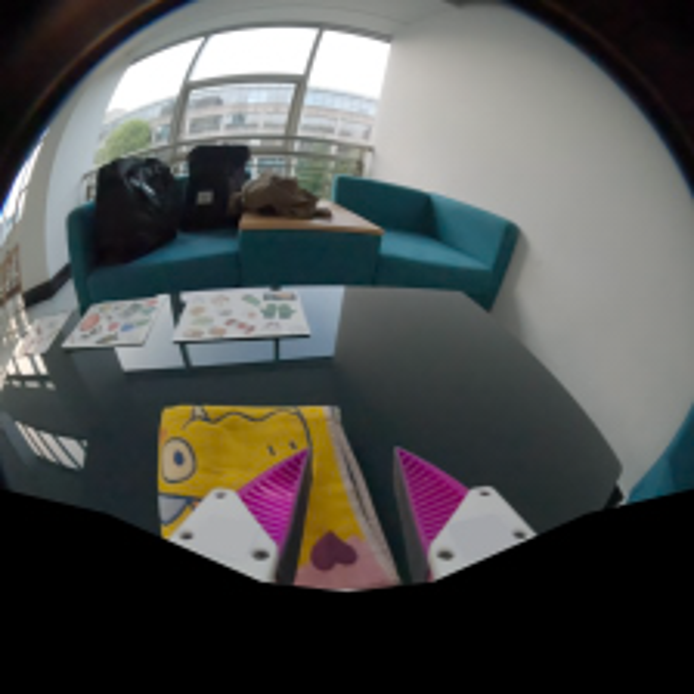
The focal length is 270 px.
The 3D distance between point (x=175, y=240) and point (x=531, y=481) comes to 1.207 metres.
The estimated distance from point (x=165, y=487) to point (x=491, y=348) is 0.515 metres.
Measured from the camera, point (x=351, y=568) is 0.138 metres away.
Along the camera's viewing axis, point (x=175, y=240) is 0.829 metres out.
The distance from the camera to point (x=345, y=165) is 2.398 metres.
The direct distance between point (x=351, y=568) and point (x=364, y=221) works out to 1.015 metres.
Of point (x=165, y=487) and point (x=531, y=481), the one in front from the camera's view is point (x=165, y=487).
